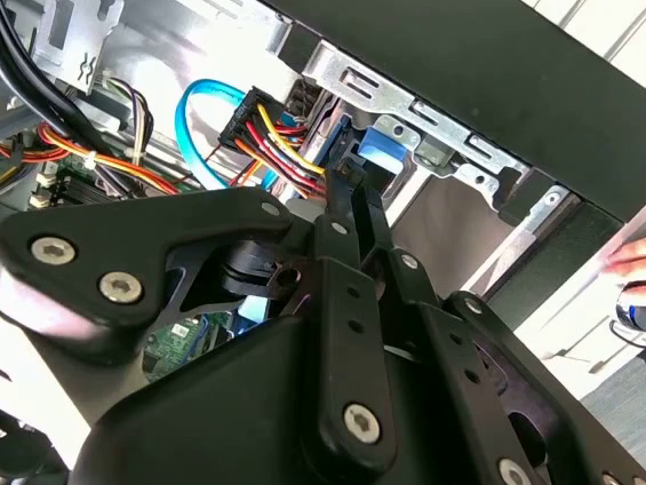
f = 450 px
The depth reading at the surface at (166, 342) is 405 mm.
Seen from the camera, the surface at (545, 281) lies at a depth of 170 mm.
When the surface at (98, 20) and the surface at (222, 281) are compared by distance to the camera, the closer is the surface at (222, 281).
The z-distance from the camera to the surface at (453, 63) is 132 mm.
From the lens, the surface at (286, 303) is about 107 mm away.
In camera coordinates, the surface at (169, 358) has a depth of 415 mm.
